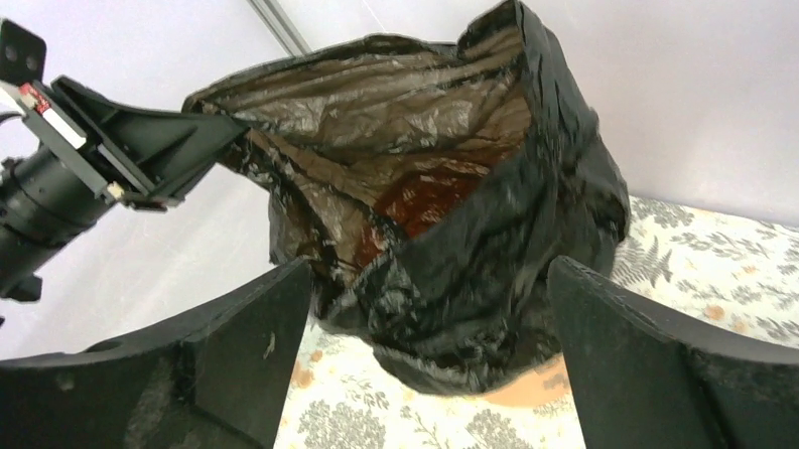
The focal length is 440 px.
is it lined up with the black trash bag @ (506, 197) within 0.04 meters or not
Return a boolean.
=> false
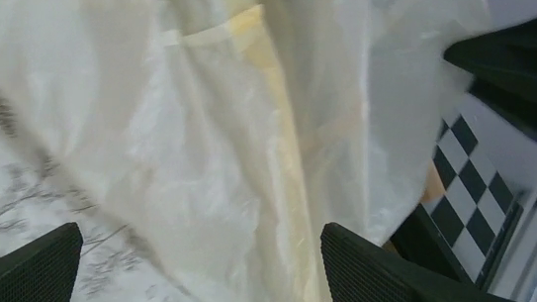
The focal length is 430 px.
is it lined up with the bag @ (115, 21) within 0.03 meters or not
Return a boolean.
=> false
